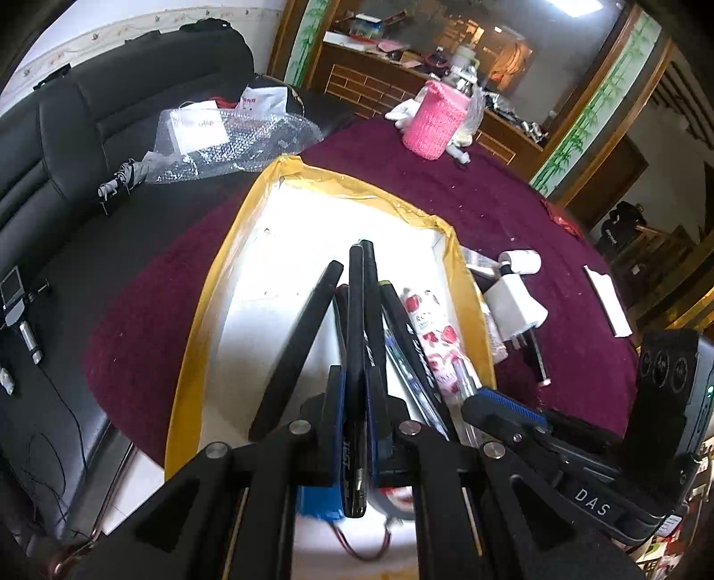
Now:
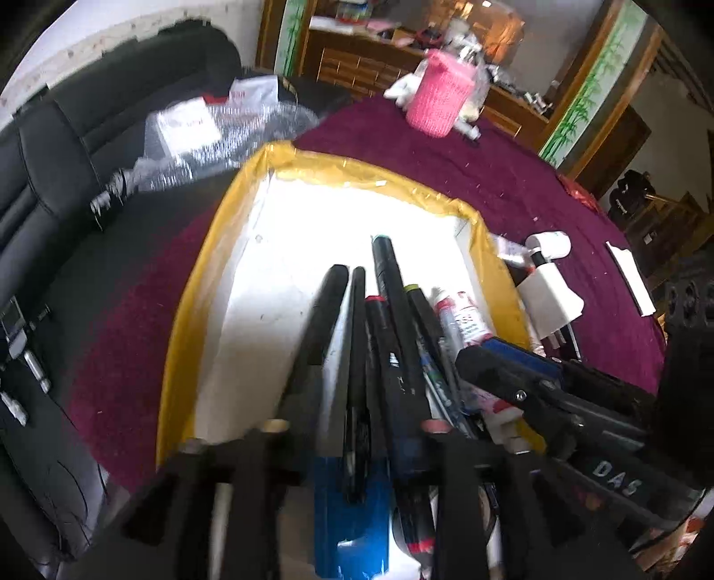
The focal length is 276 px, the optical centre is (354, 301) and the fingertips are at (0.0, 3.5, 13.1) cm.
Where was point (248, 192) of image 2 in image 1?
[264, 194]
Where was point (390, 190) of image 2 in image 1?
[378, 204]
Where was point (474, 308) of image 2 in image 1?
[438, 305]
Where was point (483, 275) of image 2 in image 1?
[451, 280]
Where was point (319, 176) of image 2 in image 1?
[321, 186]
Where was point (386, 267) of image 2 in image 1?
[365, 264]
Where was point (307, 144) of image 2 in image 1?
[312, 158]
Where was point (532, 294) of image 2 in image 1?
[497, 300]
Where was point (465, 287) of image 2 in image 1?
[434, 288]
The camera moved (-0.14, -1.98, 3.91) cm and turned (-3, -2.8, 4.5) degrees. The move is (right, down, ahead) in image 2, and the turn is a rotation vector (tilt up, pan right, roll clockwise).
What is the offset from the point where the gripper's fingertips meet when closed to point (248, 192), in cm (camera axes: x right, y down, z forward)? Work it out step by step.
In image 1: (264, 194)
Lens distortion: large, but it mostly cancels out here
Corrected for the turn = (264, 194) rotated by (3, 2.8, -4.5) degrees = (268, 186)
Shift in x = 268 - 248 = 20 px
Pixels from centre = 268 - 354 = -86 px
Depth = (focal length · move right - pixels from centre · move ahead) / shift = (276 · (-0.14) - (-86) · 3.91) / 20 = (-38.64 - (-336.26)) / 20 = 297.62 / 20 = 14.9 cm
Right of the camera ≈ -6.4 cm
Down from the camera ≈ -6.6 cm
Offset = (right, down, depth) - fingertips = (-6.4, -6.6, 14.9) - (0.0, 3.5, 13.1) = (-6.4, -10.1, 1.8) cm
Would the fingertips close on that exact spot? no
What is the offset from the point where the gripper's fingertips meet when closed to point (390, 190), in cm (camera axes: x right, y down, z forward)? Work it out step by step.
In image 1: (378, 204)
Lens distortion: small
Corrected for the turn = (378, 204) rotated by (3, 2.8, -4.5) degrees = (384, 185)
Shift in x = 384 - 390 = -6 px, too small to triangulate
Depth ≈ 20.3 cm
Right of the camera ≈ 2.8 cm
Down from the camera ≈ -8.7 cm
Offset = (right, down, depth) - fingertips = (2.8, -8.7, 20.3) - (0.0, 3.5, 13.1) = (2.8, -12.2, 7.2) cm
Would the fingertips close on that exact spot? no
